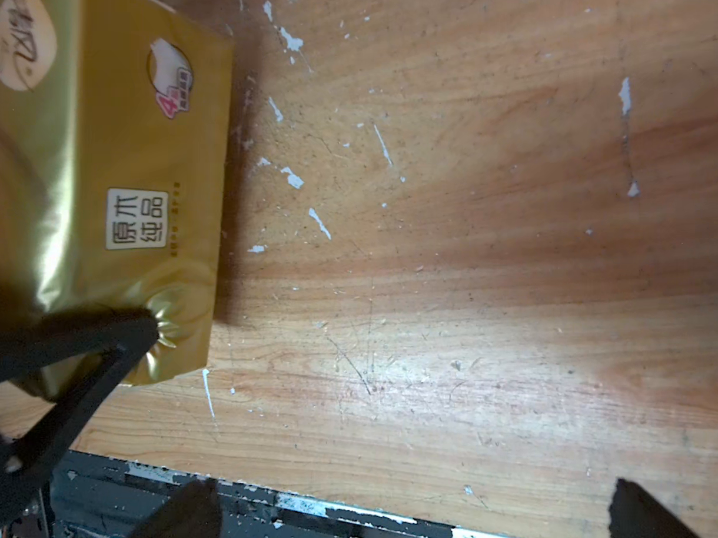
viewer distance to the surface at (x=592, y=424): 15.5 cm
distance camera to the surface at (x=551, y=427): 16.4 cm
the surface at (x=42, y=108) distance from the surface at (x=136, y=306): 7.8 cm
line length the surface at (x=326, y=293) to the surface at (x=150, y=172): 9.3 cm
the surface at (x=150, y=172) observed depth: 19.1 cm
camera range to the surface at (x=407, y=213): 19.1 cm
